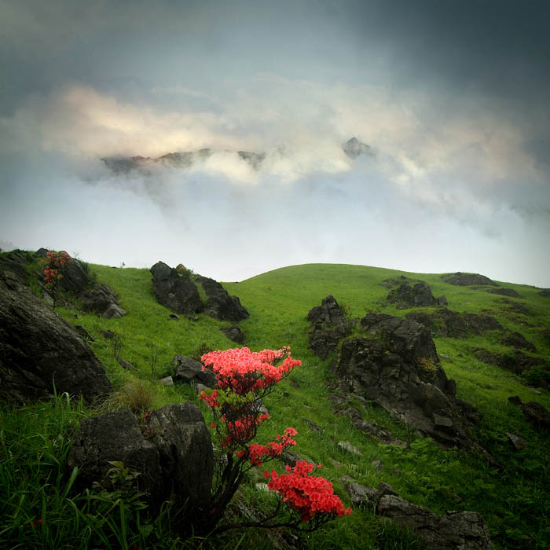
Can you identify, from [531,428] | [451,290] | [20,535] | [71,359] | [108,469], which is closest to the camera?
[20,535]

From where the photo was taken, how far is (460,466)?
453 inches

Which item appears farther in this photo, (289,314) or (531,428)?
(289,314)

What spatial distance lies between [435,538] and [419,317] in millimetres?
32918

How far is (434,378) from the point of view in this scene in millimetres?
16469

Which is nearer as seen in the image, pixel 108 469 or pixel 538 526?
pixel 108 469

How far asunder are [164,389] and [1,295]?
6124mm

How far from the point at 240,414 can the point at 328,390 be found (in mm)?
14337

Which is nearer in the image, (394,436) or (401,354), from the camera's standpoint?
(394,436)

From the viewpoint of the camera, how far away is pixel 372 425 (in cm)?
1403

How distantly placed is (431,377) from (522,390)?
1001 cm

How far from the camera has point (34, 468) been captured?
12.8 feet

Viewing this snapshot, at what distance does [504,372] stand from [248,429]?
1143 inches

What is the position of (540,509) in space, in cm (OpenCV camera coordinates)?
(924, 817, 953)

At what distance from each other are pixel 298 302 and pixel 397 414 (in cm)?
3058

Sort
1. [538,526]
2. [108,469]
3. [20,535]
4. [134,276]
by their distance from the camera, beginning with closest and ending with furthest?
[20,535]
[108,469]
[538,526]
[134,276]

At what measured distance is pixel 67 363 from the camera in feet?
23.1

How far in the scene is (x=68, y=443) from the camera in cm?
409

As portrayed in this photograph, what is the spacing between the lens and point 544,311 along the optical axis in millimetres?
43562

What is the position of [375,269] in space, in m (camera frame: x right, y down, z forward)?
(28.42, -1.45, 77.62)

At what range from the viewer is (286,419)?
41.1ft

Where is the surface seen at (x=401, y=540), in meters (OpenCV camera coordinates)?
(2.91, 6.11, 6.31)

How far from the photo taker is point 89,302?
63.6 feet
